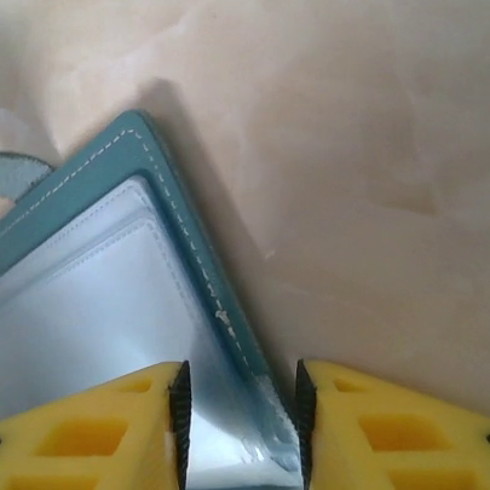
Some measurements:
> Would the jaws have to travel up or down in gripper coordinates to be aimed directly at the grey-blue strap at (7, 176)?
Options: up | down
up
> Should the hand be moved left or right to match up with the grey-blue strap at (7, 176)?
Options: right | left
left
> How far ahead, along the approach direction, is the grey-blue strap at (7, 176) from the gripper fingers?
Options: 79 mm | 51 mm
51 mm
